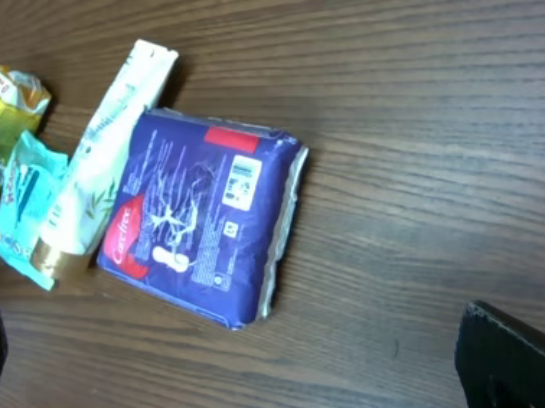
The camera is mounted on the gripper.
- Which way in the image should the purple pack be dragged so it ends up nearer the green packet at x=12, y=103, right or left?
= left
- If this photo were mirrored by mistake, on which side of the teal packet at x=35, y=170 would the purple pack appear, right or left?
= left
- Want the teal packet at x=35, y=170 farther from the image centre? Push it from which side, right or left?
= right
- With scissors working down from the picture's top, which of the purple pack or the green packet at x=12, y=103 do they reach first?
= the green packet
